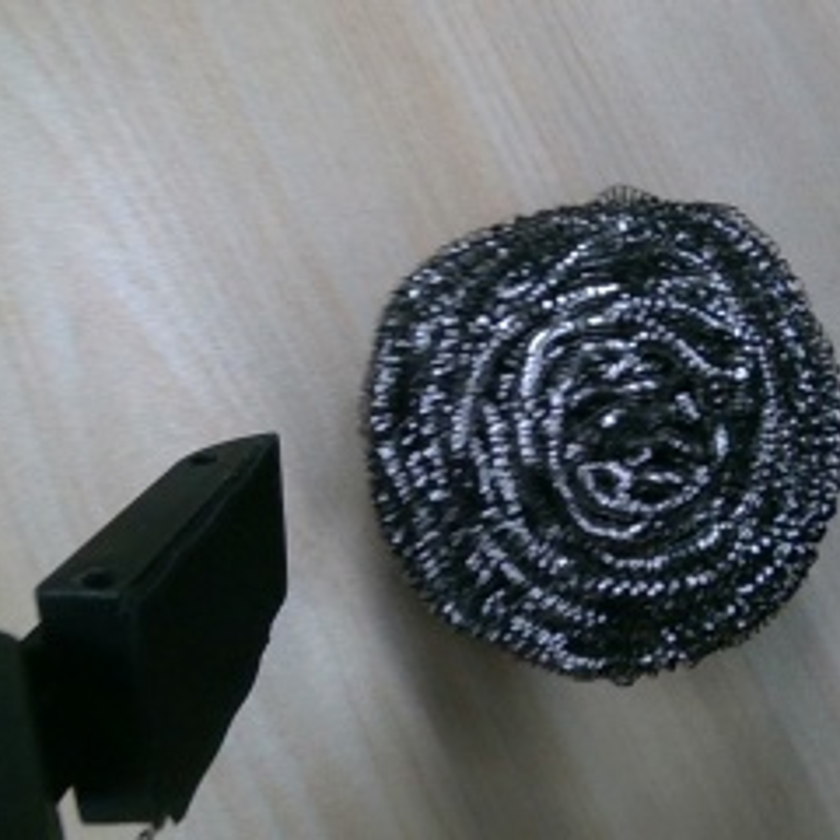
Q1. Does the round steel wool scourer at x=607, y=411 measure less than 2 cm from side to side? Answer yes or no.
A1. No

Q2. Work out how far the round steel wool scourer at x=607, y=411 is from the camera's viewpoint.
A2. 8.1 cm

